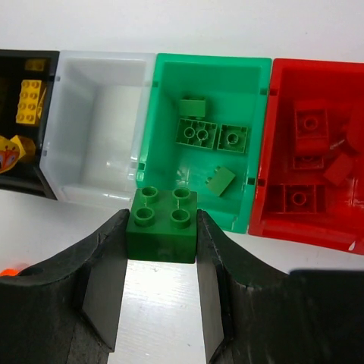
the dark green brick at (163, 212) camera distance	5.5 inches.
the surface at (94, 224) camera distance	16.0 inches.
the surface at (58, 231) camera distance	16.4 inches.
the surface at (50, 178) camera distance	13.9 inches.
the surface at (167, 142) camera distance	13.9 inches.
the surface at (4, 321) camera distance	1.8 inches.
